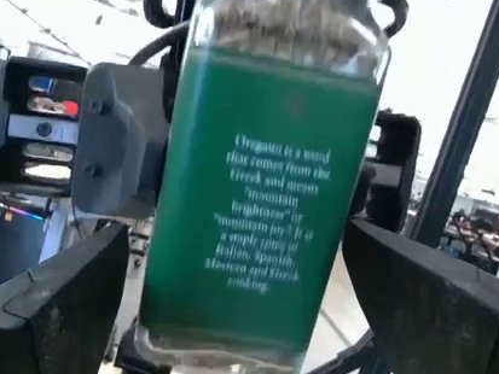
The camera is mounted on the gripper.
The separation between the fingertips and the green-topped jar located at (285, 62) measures 0.050 m.
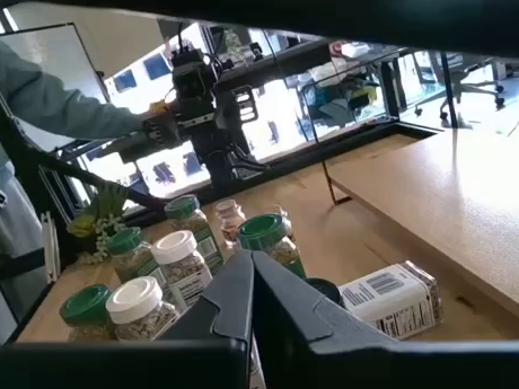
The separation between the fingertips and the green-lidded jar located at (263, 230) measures 0.205 m.
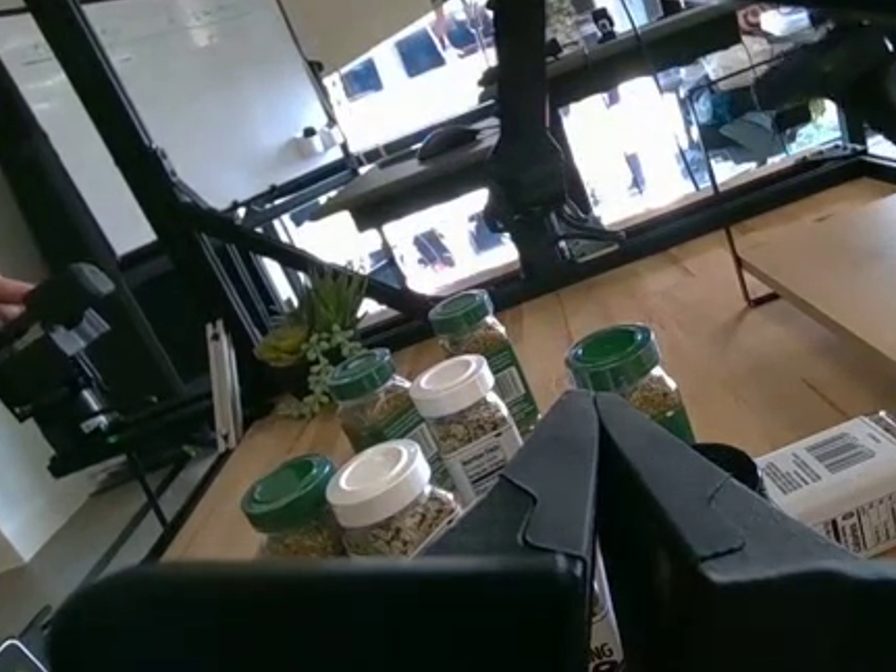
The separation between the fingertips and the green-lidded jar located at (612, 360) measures 0.200 m.
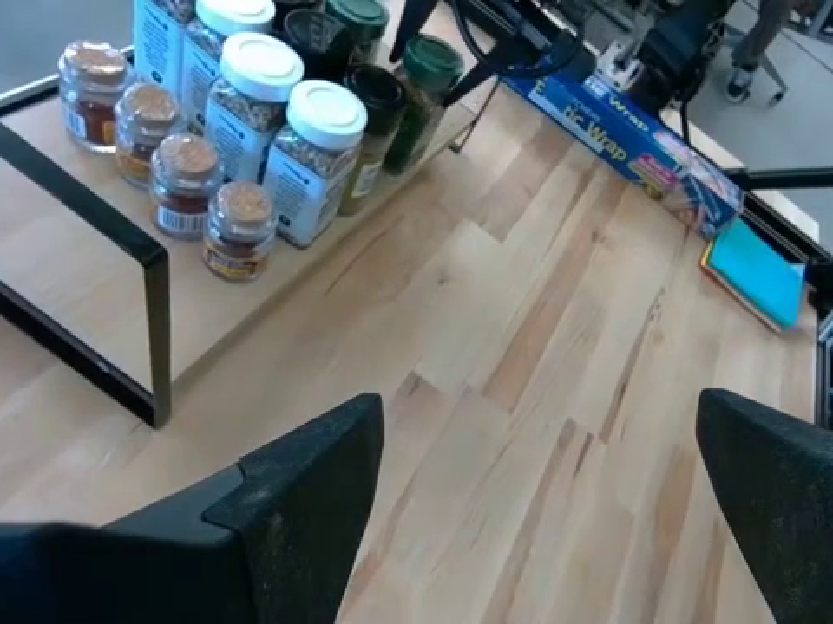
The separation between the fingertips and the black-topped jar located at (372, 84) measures 0.314 m.
